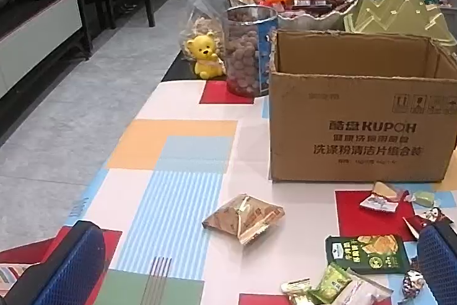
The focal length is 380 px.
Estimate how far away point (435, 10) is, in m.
0.63
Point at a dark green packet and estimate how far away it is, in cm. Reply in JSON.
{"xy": [381, 252], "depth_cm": 37.2}
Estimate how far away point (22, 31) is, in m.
1.30
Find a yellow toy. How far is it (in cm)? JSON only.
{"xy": [202, 48], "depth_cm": 71.1}
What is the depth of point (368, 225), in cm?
41.8
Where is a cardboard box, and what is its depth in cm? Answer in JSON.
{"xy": [356, 106], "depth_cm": 40.9}
